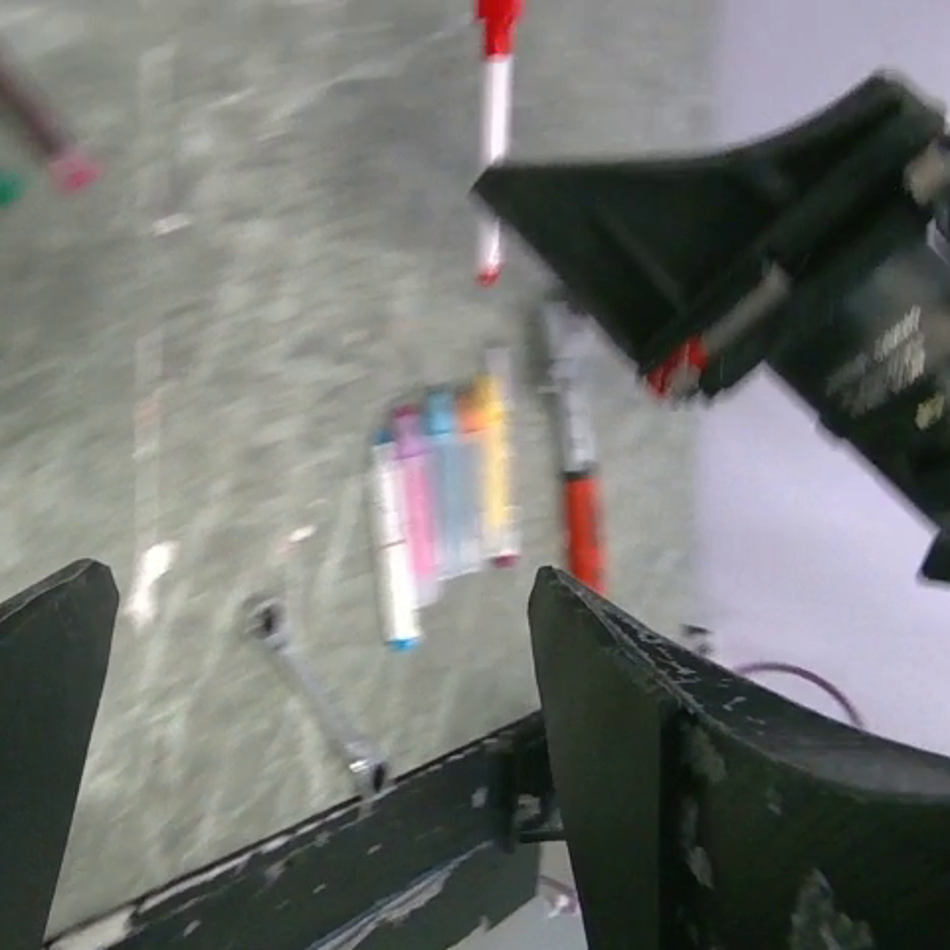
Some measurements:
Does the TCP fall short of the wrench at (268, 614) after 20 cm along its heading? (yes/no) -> No
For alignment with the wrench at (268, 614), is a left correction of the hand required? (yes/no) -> Yes
